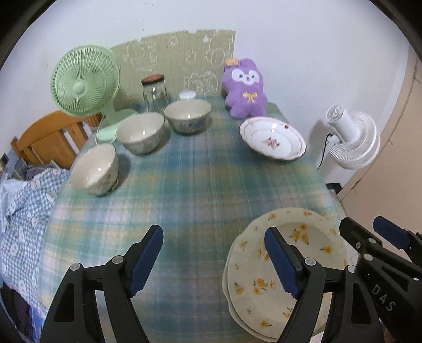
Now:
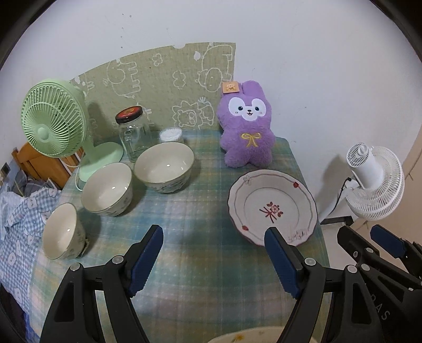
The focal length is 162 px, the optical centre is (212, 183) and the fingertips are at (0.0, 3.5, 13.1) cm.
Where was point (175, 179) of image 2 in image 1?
[200, 117]
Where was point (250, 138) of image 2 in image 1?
[249, 96]
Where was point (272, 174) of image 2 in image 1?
[268, 119]
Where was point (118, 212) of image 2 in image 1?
[152, 146]
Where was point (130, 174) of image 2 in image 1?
[162, 117]
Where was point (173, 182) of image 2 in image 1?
[199, 119]
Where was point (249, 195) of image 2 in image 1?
[253, 133]
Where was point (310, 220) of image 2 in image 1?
[301, 146]
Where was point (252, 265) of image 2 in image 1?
[265, 174]
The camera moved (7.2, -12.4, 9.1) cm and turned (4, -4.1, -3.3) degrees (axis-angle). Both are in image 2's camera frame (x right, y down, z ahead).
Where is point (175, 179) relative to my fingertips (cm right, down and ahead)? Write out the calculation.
Same point in image 1: (200, 117)
Lens distortion: too large to triangulate
Estimated depth ≈ 27.6 cm
Right of the camera ≈ -6.4 cm
Down from the camera ≈ -0.8 cm
Offset = (right, down, depth) - fingertips = (-6.4, -0.8, 27.6) - (0.0, 3.5, 13.1) = (-6.4, -4.3, 14.5) cm
Would closing now pinch that exact spot? no
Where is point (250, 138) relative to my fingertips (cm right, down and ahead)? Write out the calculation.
Same point in image 1: (249, 96)
Lens distortion: too large to triangulate
Estimated depth ≈ 34.7 cm
Right of the camera ≈ 8.4 cm
Down from the camera ≈ -10.2 cm
Offset = (right, down, depth) - fingertips = (8.4, -10.2, 34.7) - (0.0, 3.5, 13.1) = (8.4, -13.7, 21.6) cm
Would closing now pinch that exact spot? no
